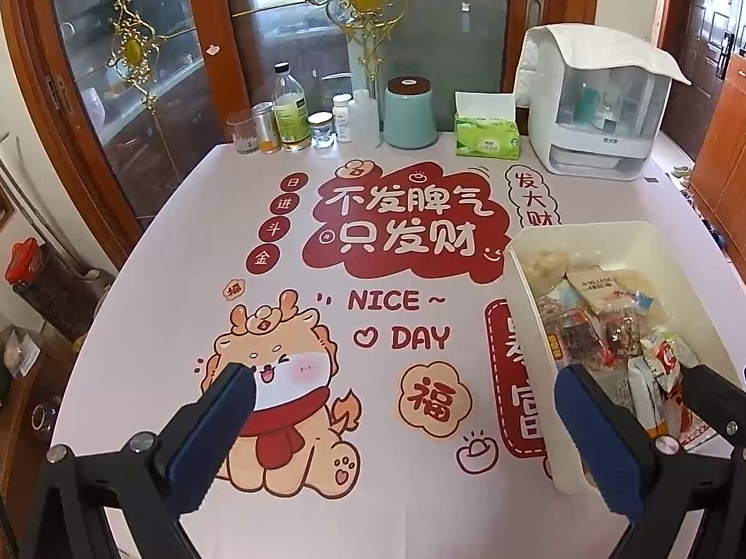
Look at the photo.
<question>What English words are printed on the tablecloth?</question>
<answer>NICE DAY</answer>
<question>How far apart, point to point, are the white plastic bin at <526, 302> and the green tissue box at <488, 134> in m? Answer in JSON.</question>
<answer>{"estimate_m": 0.418}</answer>
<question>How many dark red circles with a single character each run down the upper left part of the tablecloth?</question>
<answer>Four</answer>
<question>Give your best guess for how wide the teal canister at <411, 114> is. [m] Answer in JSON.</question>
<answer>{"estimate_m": 0.099}</answer>
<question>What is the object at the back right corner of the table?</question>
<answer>It is a white countertop appliance with a clear front and a white cloth over its top.</answer>
